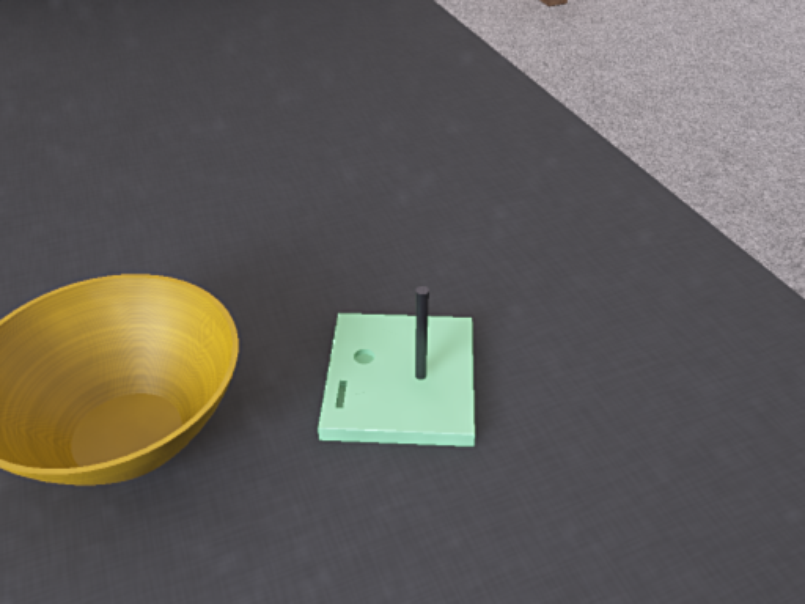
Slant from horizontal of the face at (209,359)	57°
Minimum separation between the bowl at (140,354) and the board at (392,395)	5.7 cm
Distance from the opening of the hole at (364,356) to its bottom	0.4 cm
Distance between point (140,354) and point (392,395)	15.3 cm
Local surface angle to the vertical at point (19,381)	33°
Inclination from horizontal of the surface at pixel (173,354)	54°
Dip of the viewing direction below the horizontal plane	41°
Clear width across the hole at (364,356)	1.3 cm
